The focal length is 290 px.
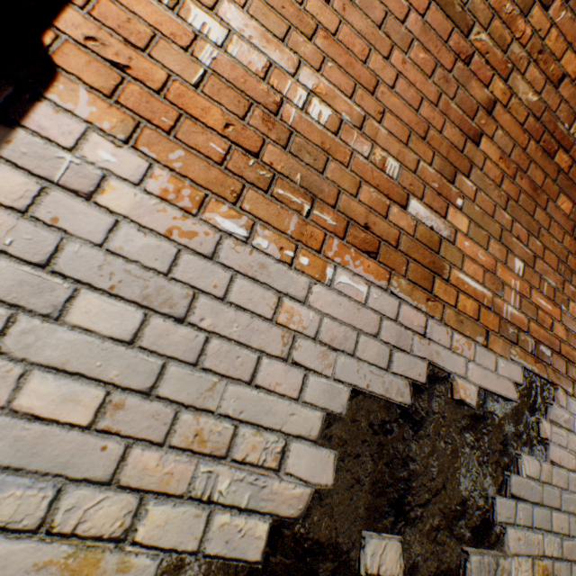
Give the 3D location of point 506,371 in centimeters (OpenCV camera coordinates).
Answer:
(100, 38, 132)

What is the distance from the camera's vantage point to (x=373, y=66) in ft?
3.88

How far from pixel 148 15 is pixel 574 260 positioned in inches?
96.0

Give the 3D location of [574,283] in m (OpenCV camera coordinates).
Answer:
(1.74, -0.03, 1.75)

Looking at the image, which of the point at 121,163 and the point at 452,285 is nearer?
the point at 121,163

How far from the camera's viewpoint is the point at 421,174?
1.26 meters

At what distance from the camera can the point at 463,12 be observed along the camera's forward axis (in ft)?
4.31

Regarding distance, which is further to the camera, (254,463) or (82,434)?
(254,463)

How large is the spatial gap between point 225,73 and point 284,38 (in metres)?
0.30

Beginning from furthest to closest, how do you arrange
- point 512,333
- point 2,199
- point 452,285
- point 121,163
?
point 512,333 → point 452,285 → point 121,163 → point 2,199

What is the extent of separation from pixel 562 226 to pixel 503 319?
855 millimetres

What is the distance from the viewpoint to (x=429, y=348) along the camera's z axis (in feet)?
3.67

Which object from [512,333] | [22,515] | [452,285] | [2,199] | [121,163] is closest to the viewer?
[22,515]

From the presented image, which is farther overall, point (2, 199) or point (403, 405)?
point (403, 405)

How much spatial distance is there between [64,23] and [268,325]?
0.93m

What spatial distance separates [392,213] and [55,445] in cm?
122

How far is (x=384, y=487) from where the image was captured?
912 millimetres

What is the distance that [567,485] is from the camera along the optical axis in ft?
4.57

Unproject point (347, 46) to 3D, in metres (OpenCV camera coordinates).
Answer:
(0.24, -0.95, 1.13)

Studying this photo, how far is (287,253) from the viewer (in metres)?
0.91

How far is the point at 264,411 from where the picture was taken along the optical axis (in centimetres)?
78

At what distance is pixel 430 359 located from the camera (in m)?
1.08

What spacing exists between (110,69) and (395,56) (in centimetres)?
112
